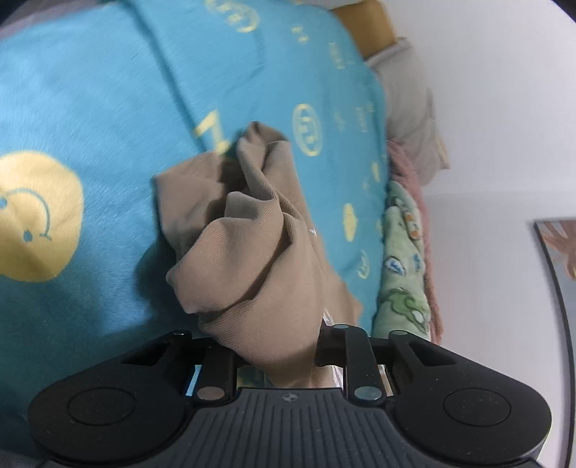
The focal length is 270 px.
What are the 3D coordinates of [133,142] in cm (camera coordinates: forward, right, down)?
(12.5, -9.0, -6.2)

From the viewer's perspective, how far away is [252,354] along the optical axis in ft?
0.296

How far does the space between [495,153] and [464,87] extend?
39.4 centimetres

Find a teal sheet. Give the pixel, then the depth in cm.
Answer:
(90,90), 9.6 cm

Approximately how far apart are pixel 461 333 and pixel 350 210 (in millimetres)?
729

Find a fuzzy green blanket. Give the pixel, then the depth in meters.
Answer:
(400, 252), 0.747 meters

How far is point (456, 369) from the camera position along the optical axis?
6.3 cm

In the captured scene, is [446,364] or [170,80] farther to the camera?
[170,80]

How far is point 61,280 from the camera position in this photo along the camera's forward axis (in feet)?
0.298

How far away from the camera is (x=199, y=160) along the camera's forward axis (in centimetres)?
15.6

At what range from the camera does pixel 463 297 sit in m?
0.916

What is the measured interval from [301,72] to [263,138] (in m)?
0.230

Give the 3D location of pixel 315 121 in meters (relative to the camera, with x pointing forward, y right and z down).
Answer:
(0.360, 0.035, -0.189)

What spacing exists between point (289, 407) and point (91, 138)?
14.7 centimetres

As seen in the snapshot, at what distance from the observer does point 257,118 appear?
23.6cm

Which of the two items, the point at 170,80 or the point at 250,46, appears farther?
the point at 250,46

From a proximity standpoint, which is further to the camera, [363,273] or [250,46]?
[363,273]

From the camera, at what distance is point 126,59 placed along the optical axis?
11.4cm

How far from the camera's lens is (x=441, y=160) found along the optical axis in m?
1.109

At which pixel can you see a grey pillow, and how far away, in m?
(410, 108), 0.886 m
